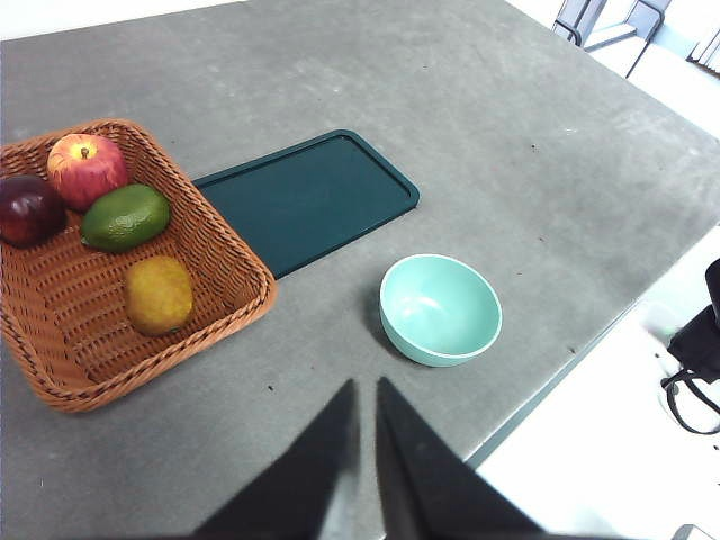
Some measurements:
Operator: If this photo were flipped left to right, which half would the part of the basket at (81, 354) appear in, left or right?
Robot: Right.
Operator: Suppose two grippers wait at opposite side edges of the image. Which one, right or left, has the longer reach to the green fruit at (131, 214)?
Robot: Right.
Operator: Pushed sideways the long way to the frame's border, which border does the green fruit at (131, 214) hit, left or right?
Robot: Right.
